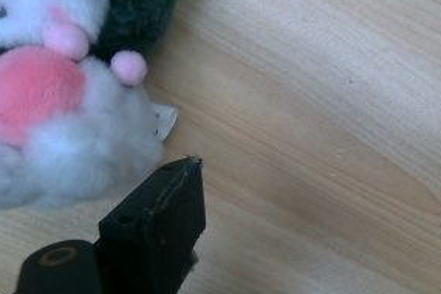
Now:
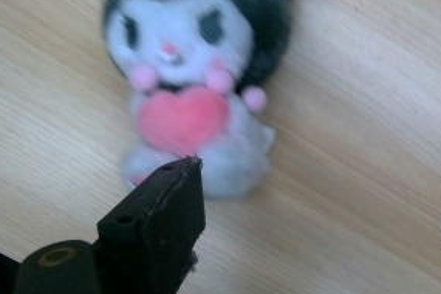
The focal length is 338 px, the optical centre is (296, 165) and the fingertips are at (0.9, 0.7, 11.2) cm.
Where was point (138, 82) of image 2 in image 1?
out of view
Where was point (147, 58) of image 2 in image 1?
out of view
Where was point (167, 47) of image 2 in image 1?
out of view
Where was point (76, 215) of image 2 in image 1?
out of view
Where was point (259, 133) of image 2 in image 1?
[143, 112]
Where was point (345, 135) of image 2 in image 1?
[268, 113]
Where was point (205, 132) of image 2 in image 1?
[37, 110]
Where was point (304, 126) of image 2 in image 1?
[215, 103]
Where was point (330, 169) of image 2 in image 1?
[251, 155]
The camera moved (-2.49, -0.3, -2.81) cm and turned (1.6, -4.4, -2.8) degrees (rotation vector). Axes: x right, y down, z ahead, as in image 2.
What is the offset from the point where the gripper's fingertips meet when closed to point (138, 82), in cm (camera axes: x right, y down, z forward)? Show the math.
Match in image 1: out of view, so can't triangulate
Depth by eye ≈ 12.0 cm
Right of the camera = (x - centre x) · depth / focal length = (138 - 296) · 12.0 / 338 = -5.6 cm
Down from the camera = (y - centre y) · depth / focal length = (82 - 165) · 12.0 / 338 = -2.9 cm
Offset = (right, down, depth) - fingertips = (-5.6, -2.9, 12.0) - (0.9, 0.7, 11.2) = (-6.5, -3.6, 0.8) cm
If I closed now, would that point be between the fingertips? no
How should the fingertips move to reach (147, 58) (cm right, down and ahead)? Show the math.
Match in image 1: out of view, so can't triangulate
Depth by eye ≈ 12.1 cm
Right of the camera = (x - centre x) · depth / focal length = (147 - 296) · 12.1 / 338 = -5.3 cm
Down from the camera = (y - centre y) · depth / focal length = (58 - 165) · 12.1 / 338 = -3.8 cm
Offset = (right, down, depth) - fingertips = (-5.3, -3.8, 12.1) - (0.9, 0.7, 11.2) = (-6.2, -4.5, 0.9) cm
If I closed now, would that point be between the fingertips? no
